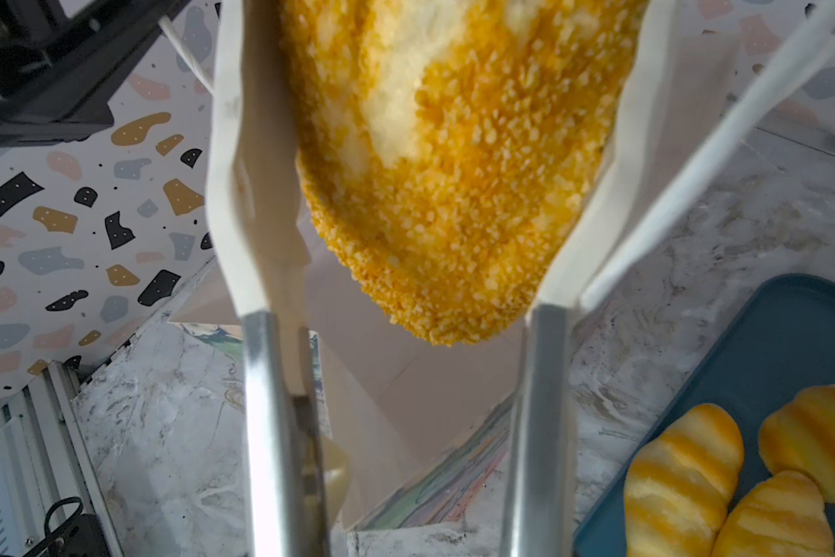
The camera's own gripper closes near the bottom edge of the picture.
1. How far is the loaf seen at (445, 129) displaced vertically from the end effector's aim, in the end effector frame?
up 0.073 metres
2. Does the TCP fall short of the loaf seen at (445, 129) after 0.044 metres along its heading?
no
